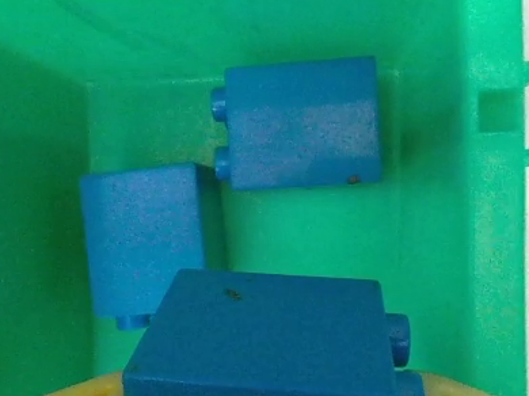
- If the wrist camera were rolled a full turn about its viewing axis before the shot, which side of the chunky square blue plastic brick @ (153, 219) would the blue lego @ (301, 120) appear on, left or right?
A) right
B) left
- A
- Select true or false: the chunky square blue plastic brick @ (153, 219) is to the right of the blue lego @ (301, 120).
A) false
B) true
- A
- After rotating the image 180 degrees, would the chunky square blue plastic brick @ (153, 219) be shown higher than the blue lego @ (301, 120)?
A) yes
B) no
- A
